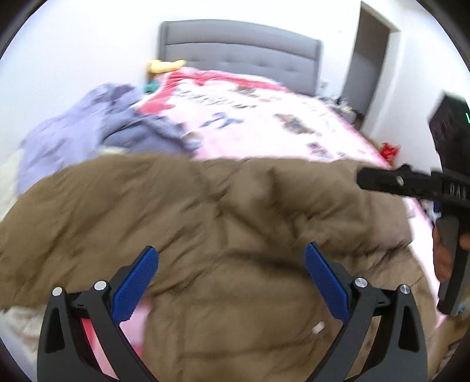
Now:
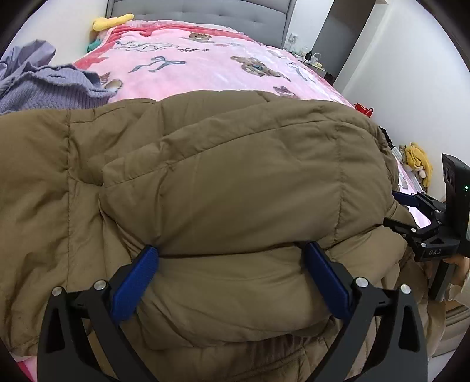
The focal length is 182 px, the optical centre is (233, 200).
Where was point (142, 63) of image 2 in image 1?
[208, 118]
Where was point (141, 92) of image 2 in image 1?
[218, 148]
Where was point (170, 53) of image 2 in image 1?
[228, 110]
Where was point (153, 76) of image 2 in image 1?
[222, 134]
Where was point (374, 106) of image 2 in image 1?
[401, 143]
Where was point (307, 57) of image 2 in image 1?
[338, 102]
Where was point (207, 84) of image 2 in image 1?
[262, 145]
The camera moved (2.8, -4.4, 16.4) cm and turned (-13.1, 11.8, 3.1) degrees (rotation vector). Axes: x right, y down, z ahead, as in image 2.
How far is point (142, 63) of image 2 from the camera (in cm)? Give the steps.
Match in image 1: (208, 118)
Lens distortion: too large to triangulate
Estimated depth: about 36.4 cm
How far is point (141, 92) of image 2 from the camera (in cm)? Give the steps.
Match in image 1: (218, 148)
Lens distortion: too large to triangulate
Estimated depth: about 26.6 cm
